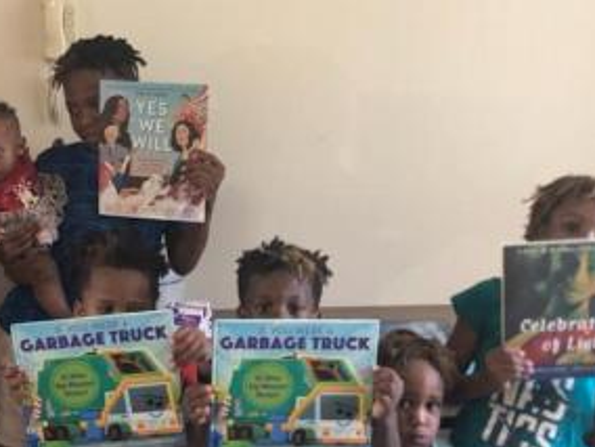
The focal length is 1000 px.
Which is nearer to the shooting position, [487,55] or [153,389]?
[153,389]

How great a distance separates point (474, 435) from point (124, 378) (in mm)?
739

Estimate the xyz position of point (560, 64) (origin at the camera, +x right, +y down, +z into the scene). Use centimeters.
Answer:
(72, -44, 286)

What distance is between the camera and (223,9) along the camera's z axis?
8.81 ft

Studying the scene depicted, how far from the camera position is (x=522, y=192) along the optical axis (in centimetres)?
292

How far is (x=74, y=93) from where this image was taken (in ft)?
7.42

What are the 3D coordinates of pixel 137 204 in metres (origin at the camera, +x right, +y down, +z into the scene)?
(-0.35, -0.04, 2.18)

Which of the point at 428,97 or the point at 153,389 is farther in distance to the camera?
the point at 428,97

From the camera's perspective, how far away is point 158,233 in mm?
2292

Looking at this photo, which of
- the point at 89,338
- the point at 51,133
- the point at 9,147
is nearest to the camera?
the point at 89,338

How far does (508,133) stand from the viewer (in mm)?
2875

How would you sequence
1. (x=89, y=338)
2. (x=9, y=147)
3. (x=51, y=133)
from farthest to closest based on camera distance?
(x=51, y=133) → (x=9, y=147) → (x=89, y=338)

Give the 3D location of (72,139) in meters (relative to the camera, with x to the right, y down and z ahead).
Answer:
(-0.61, -0.23, 2.66)

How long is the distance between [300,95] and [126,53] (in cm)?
62

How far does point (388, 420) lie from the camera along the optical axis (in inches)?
68.7

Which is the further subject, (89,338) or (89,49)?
(89,49)

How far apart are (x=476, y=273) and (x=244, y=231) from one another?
0.69 m

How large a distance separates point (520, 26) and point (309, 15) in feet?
1.92

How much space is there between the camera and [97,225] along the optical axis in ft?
7.26

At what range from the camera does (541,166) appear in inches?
115

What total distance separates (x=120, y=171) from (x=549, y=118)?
51.9 inches

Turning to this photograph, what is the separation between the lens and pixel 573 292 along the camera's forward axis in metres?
1.81

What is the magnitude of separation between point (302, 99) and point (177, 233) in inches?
25.4
